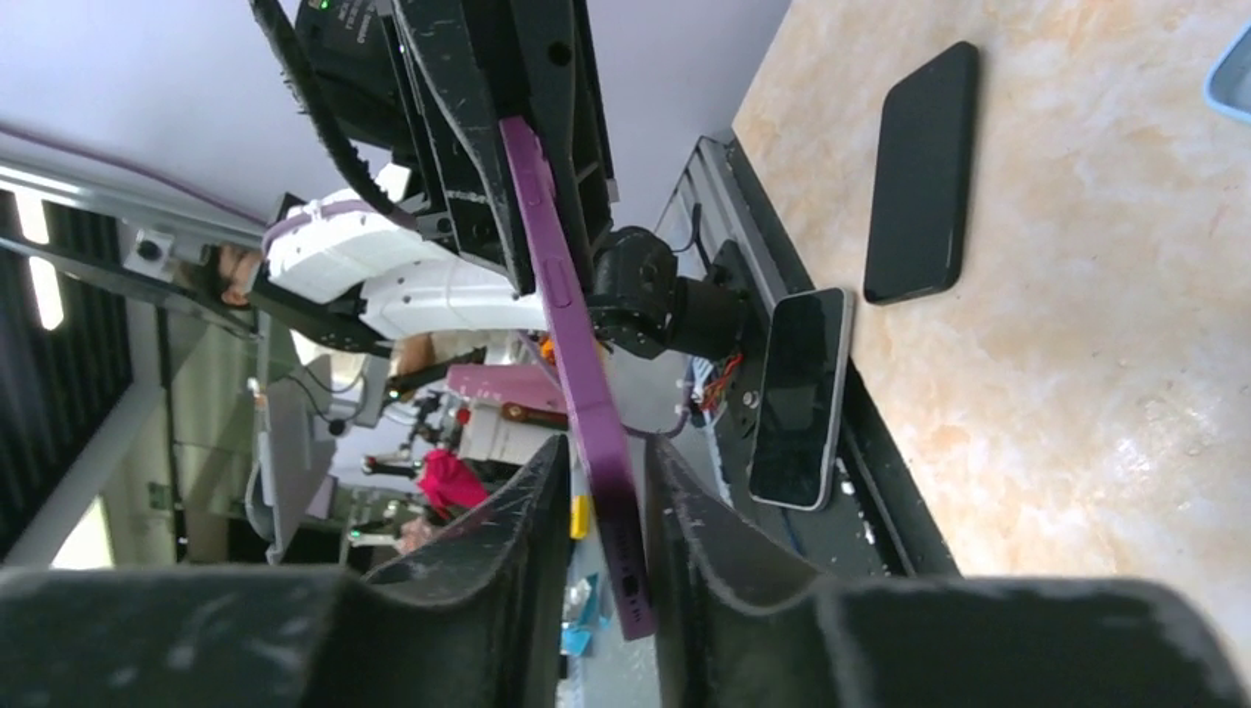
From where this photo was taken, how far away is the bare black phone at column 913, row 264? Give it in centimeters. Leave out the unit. 36.2
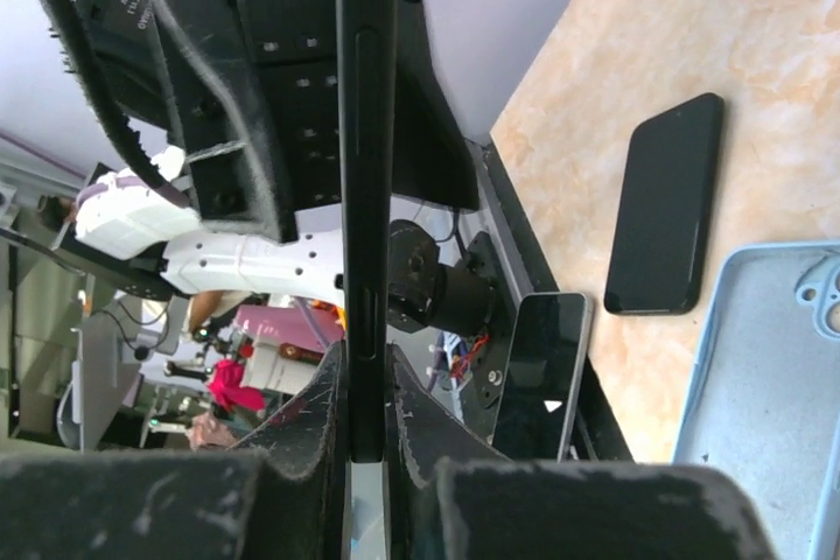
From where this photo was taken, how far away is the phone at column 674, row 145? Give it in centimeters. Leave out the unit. 33.6
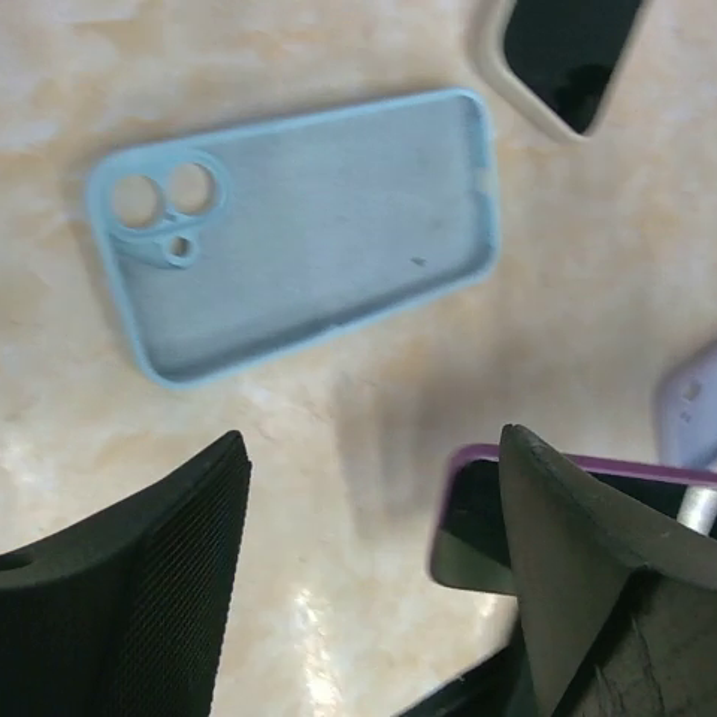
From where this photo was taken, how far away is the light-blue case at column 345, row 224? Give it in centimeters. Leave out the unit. 23.9
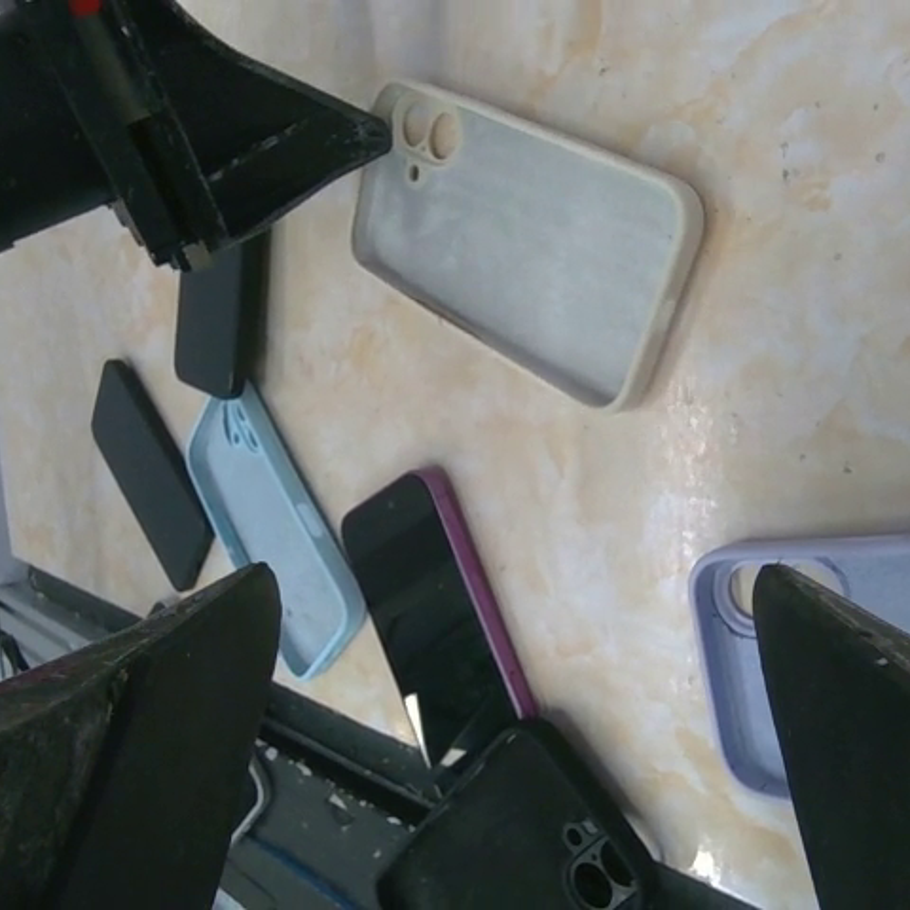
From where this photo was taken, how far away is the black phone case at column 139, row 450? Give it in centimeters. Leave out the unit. 50.2
